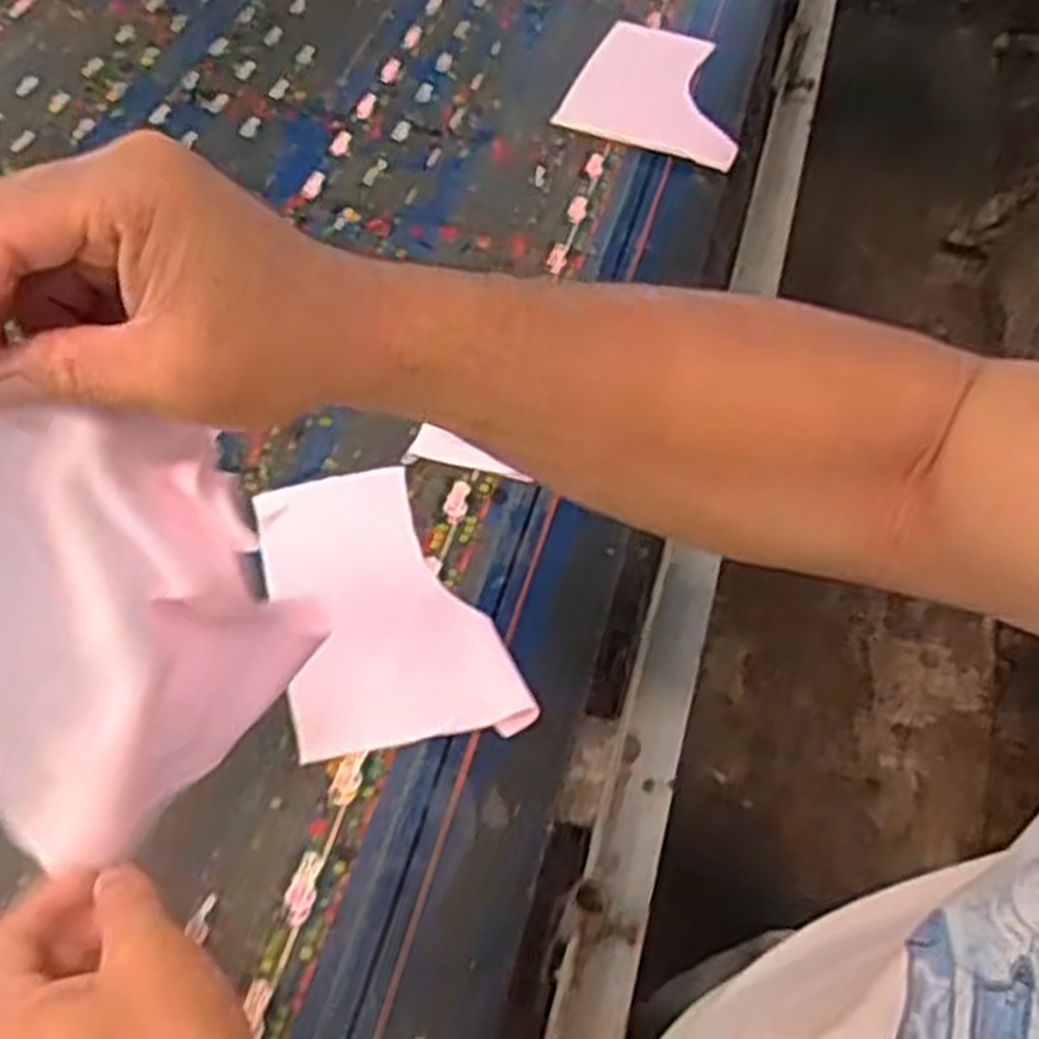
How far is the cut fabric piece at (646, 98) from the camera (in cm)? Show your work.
Endpoints: (559, 105), (737, 153)
True size ≈ 19.7 cm
Size in the image = sqrt((737 - 559)^2 + (153 - 105)^2) = 184 px
Focal length ≈ 1010 px
Distance from the camera = focal length * true size / size in the image = 1010 * 19.7 / 184 = 108.1 cm
